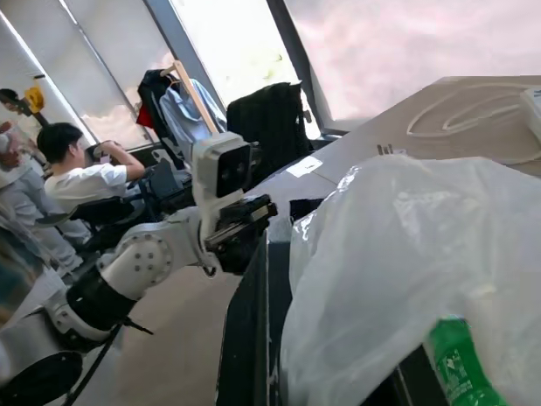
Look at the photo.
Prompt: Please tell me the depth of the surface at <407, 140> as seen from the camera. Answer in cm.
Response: 62.2 centimeters

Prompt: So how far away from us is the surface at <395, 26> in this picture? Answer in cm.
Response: 93.0 centimeters

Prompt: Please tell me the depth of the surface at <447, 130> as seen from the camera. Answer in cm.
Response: 57.8 centimeters

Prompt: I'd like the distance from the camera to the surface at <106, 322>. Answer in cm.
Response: 33.2 centimeters

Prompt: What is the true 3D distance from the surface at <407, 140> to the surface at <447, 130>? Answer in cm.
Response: 6.6 centimeters

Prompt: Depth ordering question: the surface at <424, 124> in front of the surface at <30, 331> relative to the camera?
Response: No

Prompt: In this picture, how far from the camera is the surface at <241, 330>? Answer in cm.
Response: 6.4 centimeters

